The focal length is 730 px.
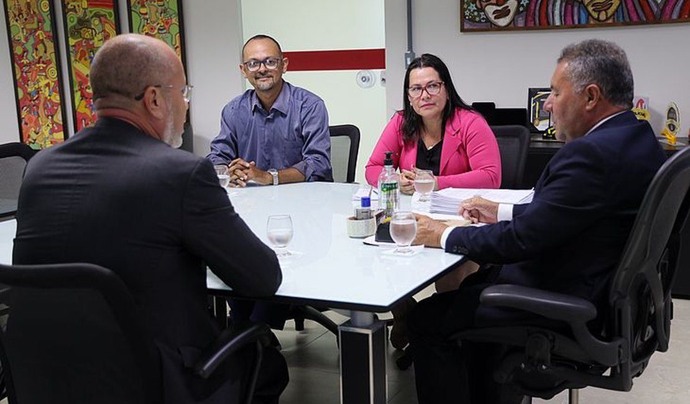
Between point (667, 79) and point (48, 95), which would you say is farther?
point (48, 95)

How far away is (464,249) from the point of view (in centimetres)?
201

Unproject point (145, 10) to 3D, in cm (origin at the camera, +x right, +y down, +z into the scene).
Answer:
(-152, -146, 557)

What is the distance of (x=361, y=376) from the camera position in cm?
179

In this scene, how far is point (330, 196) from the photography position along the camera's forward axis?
295 centimetres

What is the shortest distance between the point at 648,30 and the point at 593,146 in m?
2.77

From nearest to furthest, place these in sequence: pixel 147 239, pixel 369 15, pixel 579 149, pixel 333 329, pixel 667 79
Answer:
pixel 147 239 < pixel 579 149 < pixel 333 329 < pixel 667 79 < pixel 369 15

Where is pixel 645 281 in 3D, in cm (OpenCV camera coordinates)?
(75, 20, 182)

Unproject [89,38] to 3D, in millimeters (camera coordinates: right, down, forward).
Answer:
(-1992, -1279, 5715)

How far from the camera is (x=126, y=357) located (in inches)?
58.1

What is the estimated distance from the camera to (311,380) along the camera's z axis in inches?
116

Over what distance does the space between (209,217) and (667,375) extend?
2134 millimetres

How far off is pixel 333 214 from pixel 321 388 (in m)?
0.74

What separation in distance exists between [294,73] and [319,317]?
9.96 feet

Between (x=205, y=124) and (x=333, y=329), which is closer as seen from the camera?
(x=333, y=329)

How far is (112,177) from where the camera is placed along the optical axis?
154 cm

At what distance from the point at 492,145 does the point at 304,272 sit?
1.36 metres

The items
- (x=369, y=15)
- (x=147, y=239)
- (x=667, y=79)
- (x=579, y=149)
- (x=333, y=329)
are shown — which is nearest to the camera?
(x=147, y=239)

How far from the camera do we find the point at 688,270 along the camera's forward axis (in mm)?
3670

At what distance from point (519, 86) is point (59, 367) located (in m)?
3.60

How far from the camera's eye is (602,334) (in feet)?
6.06

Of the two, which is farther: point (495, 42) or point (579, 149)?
point (495, 42)

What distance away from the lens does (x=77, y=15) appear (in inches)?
223
